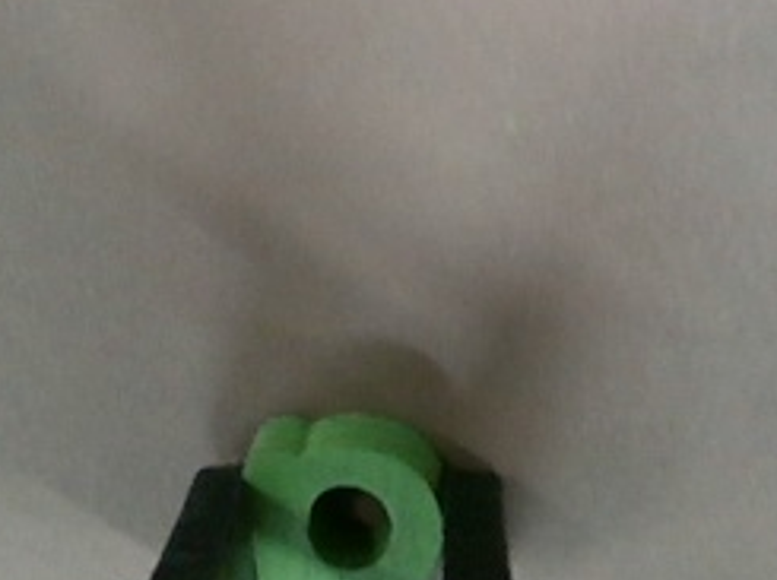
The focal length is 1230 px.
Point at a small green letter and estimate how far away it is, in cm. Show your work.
Pixel: (353, 534)
Endpoints: (255, 544), (442, 533)
Size in pixels = √((442 − 255)² + (544 − 533)²) = 187 px
True size ≈ 2.3 cm
Distance = focal length × true size ÷ size in pixels = 1230 × 2.3 ÷ 187 = 15.1 cm
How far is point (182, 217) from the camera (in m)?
0.14
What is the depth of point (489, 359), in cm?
14.6
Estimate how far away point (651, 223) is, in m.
0.14
